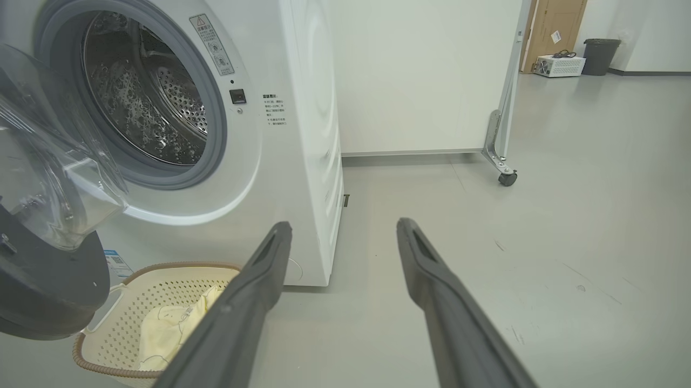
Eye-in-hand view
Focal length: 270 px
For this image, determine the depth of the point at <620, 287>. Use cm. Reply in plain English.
Maybe 59 cm.
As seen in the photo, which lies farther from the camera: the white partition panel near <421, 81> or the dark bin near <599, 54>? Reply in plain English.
The dark bin lies farther out.
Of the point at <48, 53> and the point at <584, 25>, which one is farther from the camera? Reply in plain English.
The point at <584, 25> is deeper.
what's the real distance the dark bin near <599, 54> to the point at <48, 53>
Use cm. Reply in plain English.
Straight line: 351 cm.
